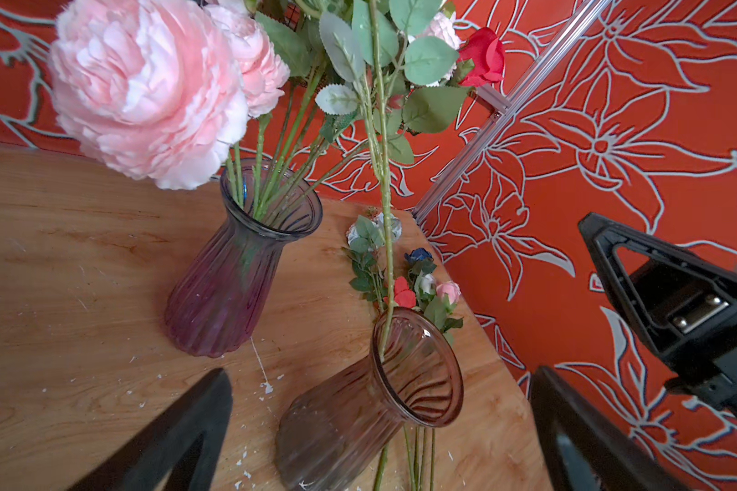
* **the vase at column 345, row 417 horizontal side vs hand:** left
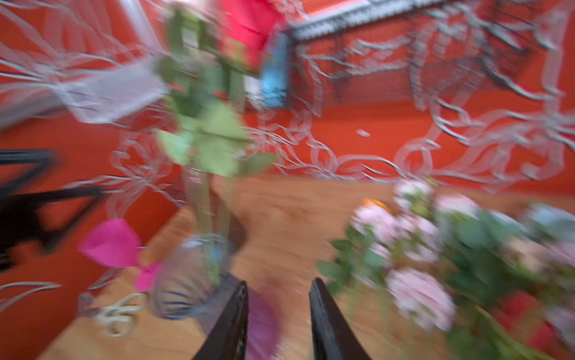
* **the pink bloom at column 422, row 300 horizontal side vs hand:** right
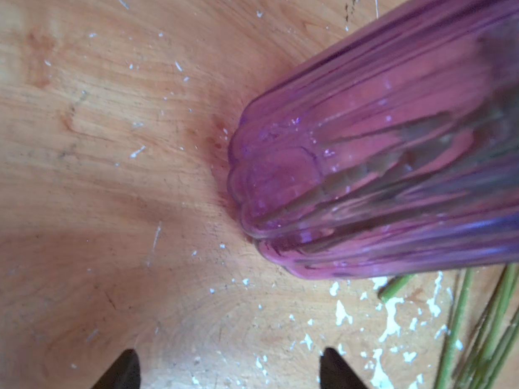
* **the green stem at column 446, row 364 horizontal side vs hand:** right
